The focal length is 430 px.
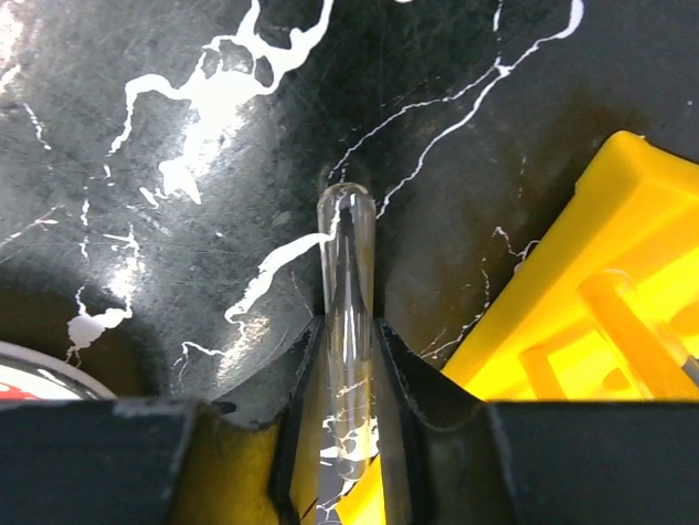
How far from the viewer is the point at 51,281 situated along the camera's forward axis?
5.26 inches

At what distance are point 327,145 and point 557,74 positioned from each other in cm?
5.7

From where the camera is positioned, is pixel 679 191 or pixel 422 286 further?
pixel 422 286

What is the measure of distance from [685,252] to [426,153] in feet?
0.254

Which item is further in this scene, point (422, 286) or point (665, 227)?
point (422, 286)

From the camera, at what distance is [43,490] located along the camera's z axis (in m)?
0.030

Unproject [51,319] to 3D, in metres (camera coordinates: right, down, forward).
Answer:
(-0.100, 0.019, 0.144)

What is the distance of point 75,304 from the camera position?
0.140 metres

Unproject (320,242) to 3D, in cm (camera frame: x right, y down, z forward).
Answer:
(-0.8, -0.6, 12.9)

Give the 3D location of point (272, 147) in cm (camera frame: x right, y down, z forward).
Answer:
(-1.9, -2.9, 10.9)

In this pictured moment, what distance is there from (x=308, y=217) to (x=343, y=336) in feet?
0.143

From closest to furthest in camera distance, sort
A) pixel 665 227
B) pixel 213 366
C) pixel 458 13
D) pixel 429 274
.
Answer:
pixel 458 13 < pixel 665 227 < pixel 429 274 < pixel 213 366

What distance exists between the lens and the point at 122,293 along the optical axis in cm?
13.8

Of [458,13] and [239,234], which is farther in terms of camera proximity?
[239,234]

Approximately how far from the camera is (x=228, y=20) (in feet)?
0.298

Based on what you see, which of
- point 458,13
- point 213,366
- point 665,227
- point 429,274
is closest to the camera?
point 458,13

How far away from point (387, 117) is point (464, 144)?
2.2 cm

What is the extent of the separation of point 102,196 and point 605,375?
6.78 inches

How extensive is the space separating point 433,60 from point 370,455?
0.175 metres

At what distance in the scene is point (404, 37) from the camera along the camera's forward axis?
94 millimetres

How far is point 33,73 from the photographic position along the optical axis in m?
0.096

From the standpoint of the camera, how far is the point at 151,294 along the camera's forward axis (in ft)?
0.455

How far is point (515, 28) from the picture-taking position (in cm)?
9.4
